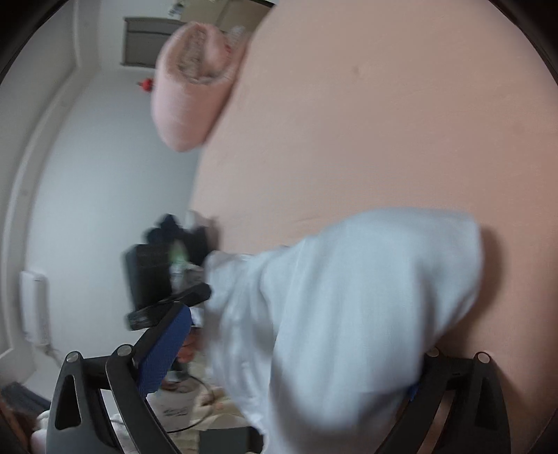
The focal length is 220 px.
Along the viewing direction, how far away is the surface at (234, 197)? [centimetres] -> I'd estimate 41.7cm.
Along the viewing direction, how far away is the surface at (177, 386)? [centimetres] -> I'd estimate 24.4cm.
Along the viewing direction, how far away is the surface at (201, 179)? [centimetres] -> I'd estimate 95.3cm.
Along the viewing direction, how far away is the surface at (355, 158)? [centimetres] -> I'd estimate 15.0cm.
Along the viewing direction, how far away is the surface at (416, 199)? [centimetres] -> I'd estimate 10.4cm.
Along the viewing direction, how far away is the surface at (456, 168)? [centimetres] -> I'd estimate 8.1cm.
